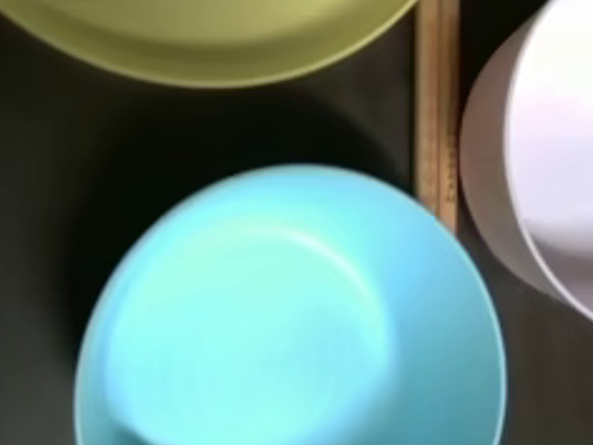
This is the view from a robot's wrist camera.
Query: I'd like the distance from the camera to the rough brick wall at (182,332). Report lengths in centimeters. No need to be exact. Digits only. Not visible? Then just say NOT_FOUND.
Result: NOT_FOUND
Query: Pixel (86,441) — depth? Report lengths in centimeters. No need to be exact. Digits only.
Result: 20
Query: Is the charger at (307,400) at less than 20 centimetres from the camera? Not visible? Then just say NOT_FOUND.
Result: NOT_FOUND
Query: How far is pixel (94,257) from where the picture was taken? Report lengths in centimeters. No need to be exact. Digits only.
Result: 24
